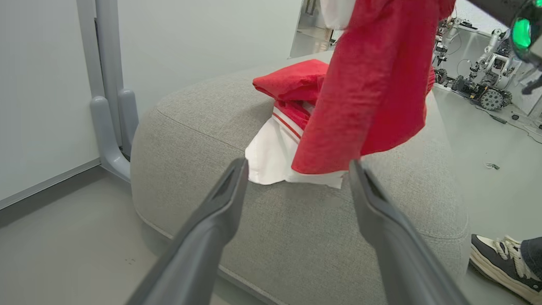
> I'm wondering how far the surface at <275, 161> is from the surface at <258, 99>.
approximately 14.4 centimeters
> Which is at less depth: the surface at <189, 170> or the surface at <258, 99>?
the surface at <189, 170>
> Please give distance of the surface at <45, 283> from the surface at <491, 184>.
approximately 175.4 centimeters
